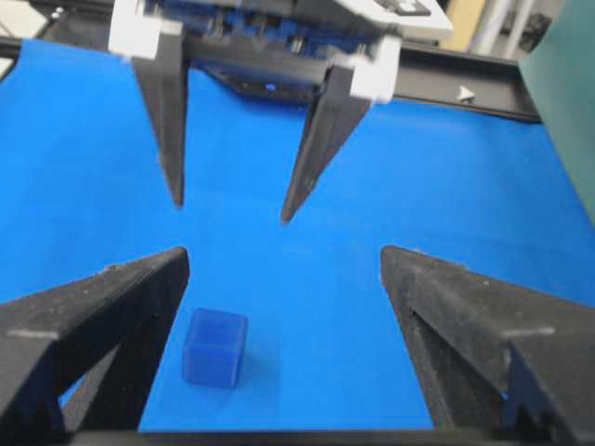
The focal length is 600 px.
Q1. Tell me how far it is between the point at (108, 285) and the point at (194, 404). [mm]
A1. 323 millimeters

Q2. How big is the depth gap between the point at (396, 86) and the point at (194, 404) in mm?
A2. 359 millimeters

Q3. i need the depth for the point at (447, 78)
[mm]
A3. 819 millimeters

Q4. Out of the block at (216, 347) and the black frame rail at (466, 78), which is closer in?
A4. The block

Q5. Compare the depth of the point at (108, 285) and the point at (202, 347); which is closer to the camera?
A5. The point at (108, 285)

Q6. nearer the camera? the point at (118, 133) or the point at (373, 31)
A6. The point at (373, 31)

